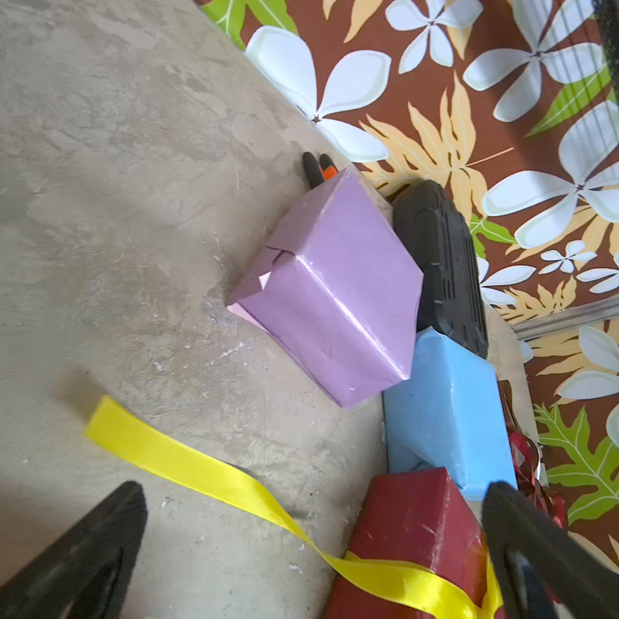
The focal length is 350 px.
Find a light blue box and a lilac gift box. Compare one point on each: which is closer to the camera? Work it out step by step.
Light blue box: pixel (443, 416), depth ≈ 31.8 cm
Lilac gift box: pixel (330, 287), depth ≈ 23.5 cm
Comparison: 23.5 < 31.8
Closer to the camera: lilac gift box
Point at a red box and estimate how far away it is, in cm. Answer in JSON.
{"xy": [416, 523], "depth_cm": 26.0}
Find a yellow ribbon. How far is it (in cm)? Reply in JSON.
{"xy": [406, 583], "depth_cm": 21.7}
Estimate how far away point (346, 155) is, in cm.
51.8
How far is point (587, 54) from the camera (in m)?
0.391
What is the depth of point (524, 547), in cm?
7.8
